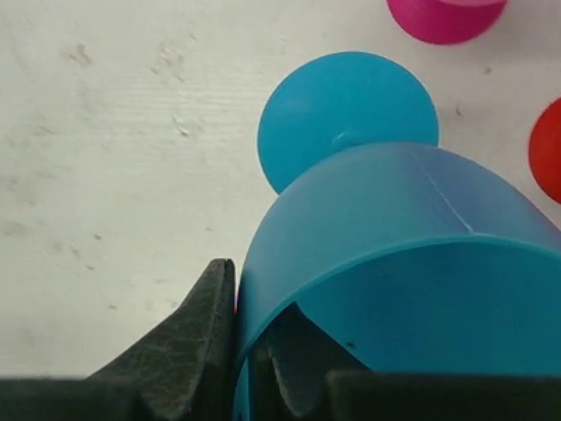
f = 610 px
### In this image, which is closer: pixel (x=397, y=177) or pixel (x=77, y=160)? Answer in JSON.
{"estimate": "pixel (x=397, y=177)"}

### Is pixel (x=391, y=214) less than 4.6 cm out from the lens? Answer in JSON.
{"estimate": false}

### Compute the norm of the vector from pixel (x=27, y=58) to pixel (x=397, y=177). Measure in cm. No need to be exact. Answer in JSON.
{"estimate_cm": 38}

### Relative to the camera, is pixel (x=27, y=58) farther off than pixel (x=296, y=362)? Answer in JSON.
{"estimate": true}

### How far is pixel (x=530, y=337) from me, looking through this camera in cm? No need to be exact. Answer in JSON.
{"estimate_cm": 15}

